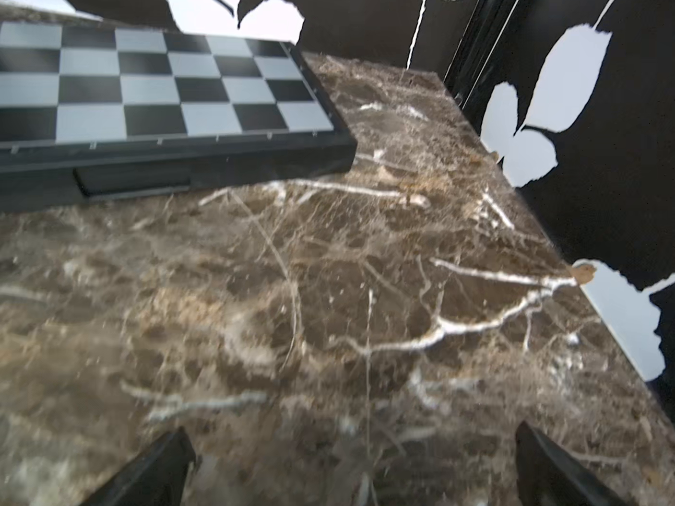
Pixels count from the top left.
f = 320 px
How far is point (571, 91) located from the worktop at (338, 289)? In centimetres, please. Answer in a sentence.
I'd say 31.2 centimeters.
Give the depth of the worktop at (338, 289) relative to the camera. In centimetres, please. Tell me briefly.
Maybe 19.2 centimeters.
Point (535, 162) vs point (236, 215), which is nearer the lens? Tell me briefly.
Looks like point (236, 215).
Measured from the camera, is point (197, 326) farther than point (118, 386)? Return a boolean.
true
